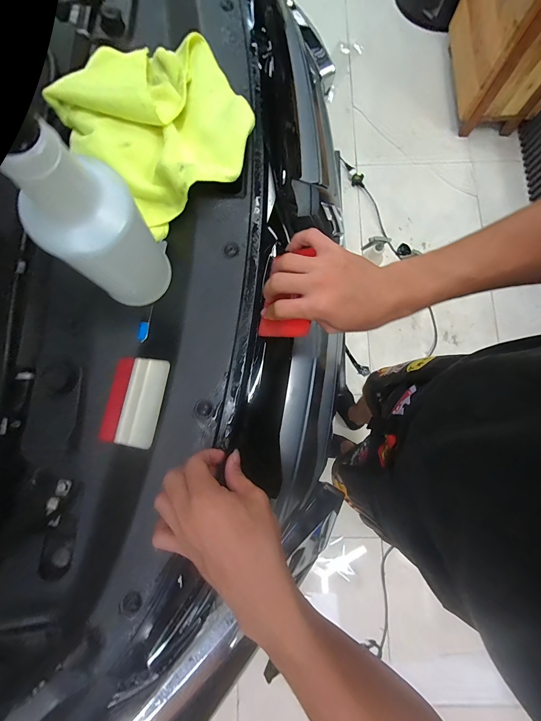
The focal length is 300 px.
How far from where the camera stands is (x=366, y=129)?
1.67 m

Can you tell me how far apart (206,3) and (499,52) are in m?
1.47

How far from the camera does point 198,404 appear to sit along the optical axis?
1.145ft

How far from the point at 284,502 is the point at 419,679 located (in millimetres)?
1314

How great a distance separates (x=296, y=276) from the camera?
310 mm

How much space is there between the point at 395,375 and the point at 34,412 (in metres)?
0.62

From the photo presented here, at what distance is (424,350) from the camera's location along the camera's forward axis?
133.4 centimetres

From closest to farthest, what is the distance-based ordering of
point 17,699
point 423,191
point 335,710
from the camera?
point 335,710 → point 17,699 → point 423,191

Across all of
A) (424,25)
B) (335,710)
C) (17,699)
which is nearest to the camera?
(335,710)

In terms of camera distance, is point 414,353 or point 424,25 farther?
point 424,25

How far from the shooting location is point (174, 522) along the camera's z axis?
0.904 feet

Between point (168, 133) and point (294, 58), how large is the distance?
294 mm

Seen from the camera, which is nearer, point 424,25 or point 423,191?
point 423,191

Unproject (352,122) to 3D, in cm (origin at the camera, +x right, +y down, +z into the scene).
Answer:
(45.1, -130.3, 165.2)

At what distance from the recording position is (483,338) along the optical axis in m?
1.35

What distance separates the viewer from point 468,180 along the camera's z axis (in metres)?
1.55

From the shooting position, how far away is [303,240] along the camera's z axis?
324 millimetres

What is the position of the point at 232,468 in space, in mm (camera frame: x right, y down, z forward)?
(-40, 114, 317)

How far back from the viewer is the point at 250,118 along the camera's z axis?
39.6cm

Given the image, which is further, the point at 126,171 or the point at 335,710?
the point at 126,171

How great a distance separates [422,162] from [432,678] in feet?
7.38

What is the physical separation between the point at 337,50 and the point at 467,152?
38.19 inches

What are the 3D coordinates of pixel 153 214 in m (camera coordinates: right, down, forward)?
(-0.156, -0.196, 0.402)
